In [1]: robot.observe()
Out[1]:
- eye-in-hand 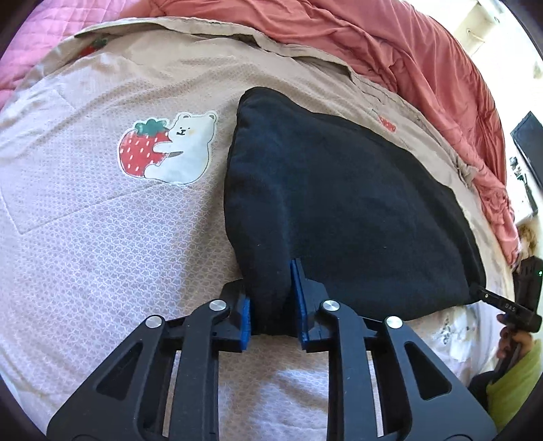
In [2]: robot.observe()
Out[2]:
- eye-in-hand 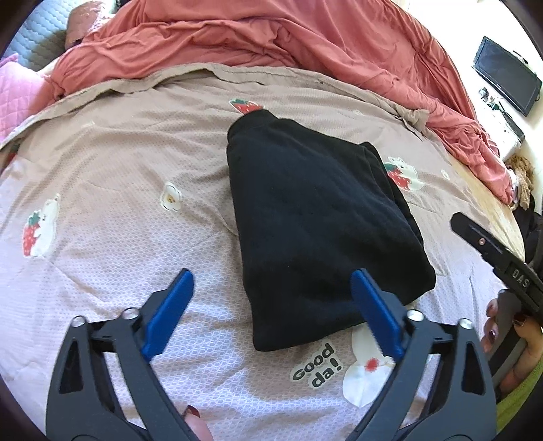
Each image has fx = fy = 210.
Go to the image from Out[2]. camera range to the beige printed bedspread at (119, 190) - 20.2 cm.
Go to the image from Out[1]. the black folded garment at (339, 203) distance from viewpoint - 15.0 cm.
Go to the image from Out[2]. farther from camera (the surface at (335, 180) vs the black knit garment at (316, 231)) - The surface at (335, 180).
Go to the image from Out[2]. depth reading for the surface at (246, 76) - 39.4 cm.
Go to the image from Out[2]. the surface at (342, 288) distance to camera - 14.7 cm.
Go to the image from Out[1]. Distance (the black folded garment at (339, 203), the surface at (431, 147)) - 53.2 cm.
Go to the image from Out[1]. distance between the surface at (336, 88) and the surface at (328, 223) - 32.4 cm.
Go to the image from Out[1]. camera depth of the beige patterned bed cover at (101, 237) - 10.1 cm.
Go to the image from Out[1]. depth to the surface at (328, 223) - 13.9 cm.
